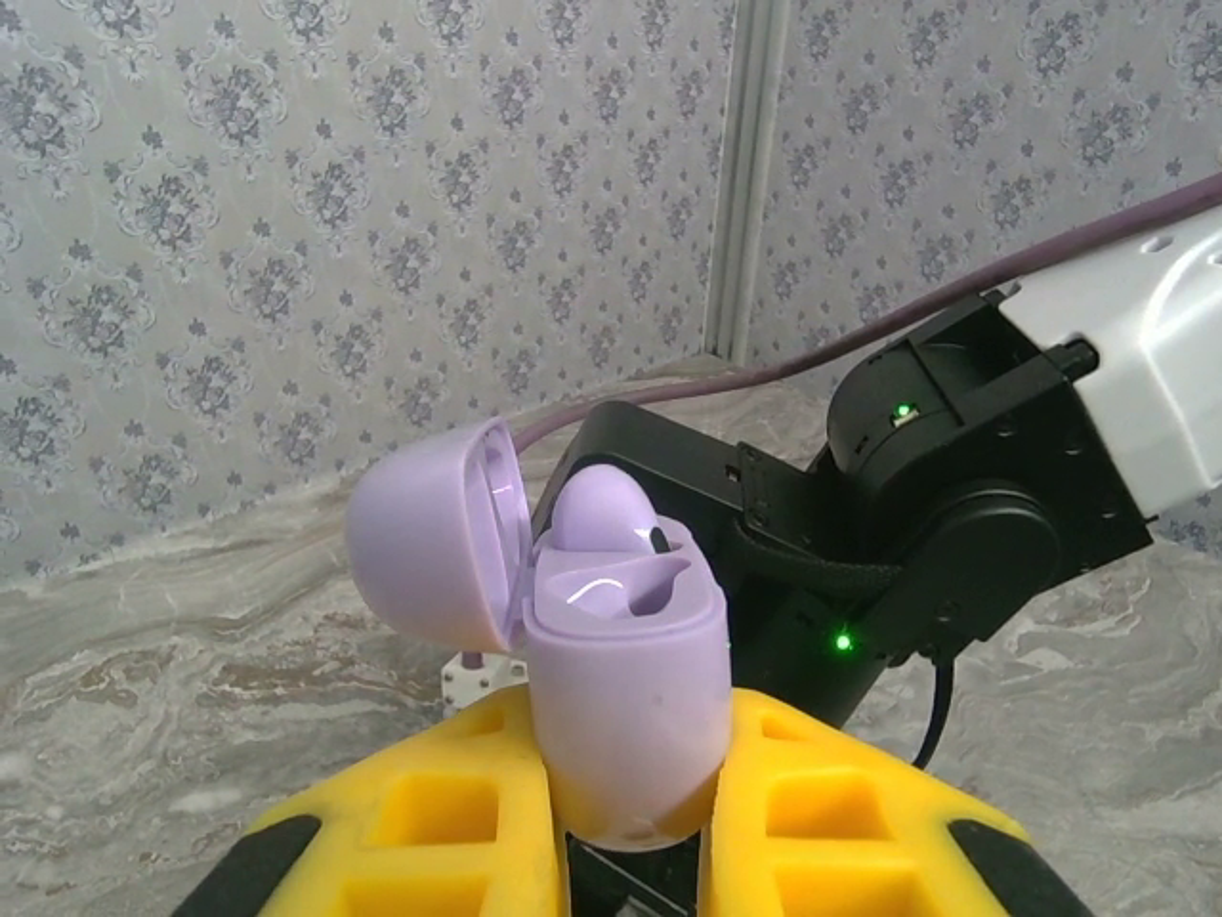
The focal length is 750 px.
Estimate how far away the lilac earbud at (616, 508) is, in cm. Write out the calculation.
Physical size ≈ 1.3 cm
Edge pixels: (554, 507), (654, 510)
Size in pixels = sqrt((654 - 554)^2 + (510 - 507)^2) = 100 px
Distance = focal length * physical size / size in pixels = 750 * 1.3 / 100 = 9.8 cm
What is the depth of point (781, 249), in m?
0.892
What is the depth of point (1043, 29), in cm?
63.4
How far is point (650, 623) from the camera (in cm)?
6.8
